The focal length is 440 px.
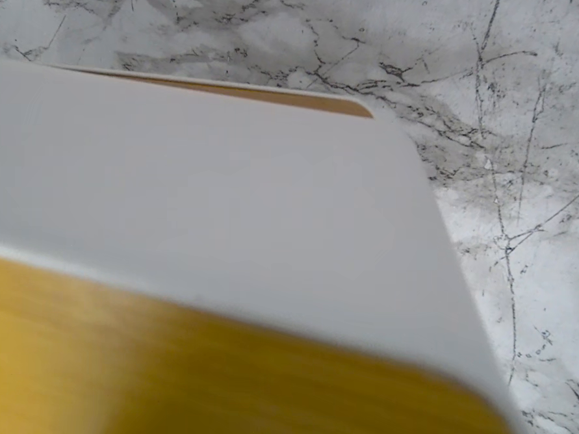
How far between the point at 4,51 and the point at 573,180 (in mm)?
360

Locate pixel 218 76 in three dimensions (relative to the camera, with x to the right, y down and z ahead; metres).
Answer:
(-0.045, -0.080, 0.267)

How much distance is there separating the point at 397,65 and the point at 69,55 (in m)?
0.210

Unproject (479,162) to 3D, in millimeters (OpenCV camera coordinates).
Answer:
(104, -28, 253)

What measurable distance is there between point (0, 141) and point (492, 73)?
24.3cm

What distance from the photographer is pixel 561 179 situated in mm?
249

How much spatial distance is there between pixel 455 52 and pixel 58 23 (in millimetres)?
248

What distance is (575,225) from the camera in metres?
0.251

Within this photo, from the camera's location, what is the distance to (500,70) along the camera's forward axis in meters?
0.246

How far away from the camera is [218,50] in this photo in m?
0.265

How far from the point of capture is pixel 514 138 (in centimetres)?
24.9

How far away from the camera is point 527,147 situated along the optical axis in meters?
0.249

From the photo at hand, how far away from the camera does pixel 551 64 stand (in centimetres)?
24.3

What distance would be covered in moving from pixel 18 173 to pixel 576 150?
0.267 metres

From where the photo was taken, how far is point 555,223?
25.1 cm

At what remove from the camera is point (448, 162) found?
25.5cm

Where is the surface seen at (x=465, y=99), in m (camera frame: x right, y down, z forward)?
(0.095, -0.060, 0.250)

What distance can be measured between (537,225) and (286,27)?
0.175 m
